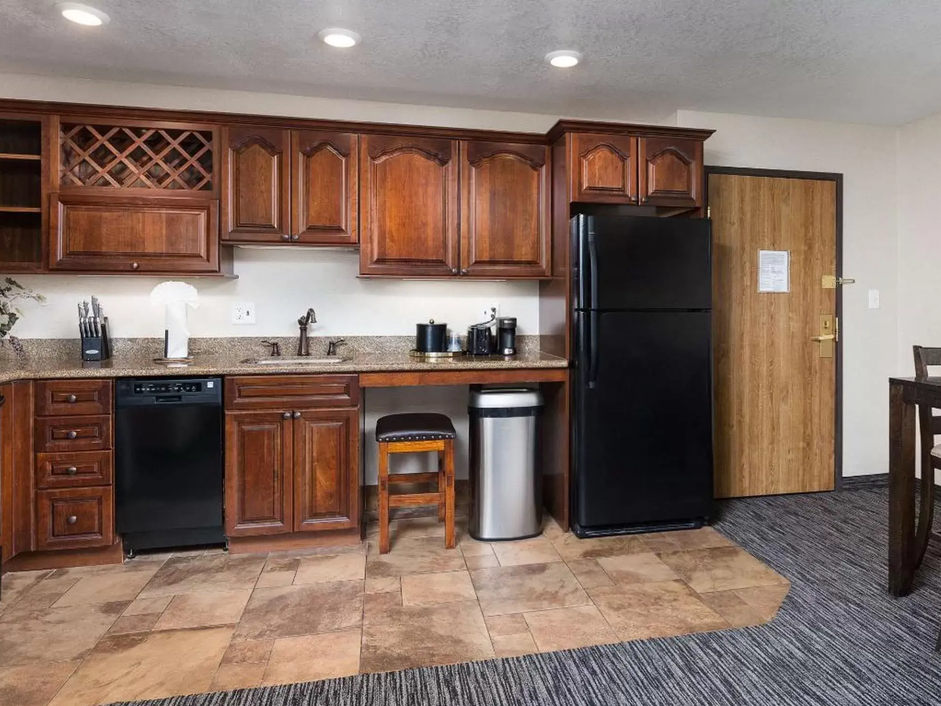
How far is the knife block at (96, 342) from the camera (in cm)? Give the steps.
Edge pixels: (95, 319), (95, 361)
Actual size ≈ 20.5 cm
Size in the image = 361 - 319 = 42 px
Focal length ≈ 670 px
Distance from the camera = focal length × actual size / size in the image = 670 × 20.5 / 42 = 327.0 cm
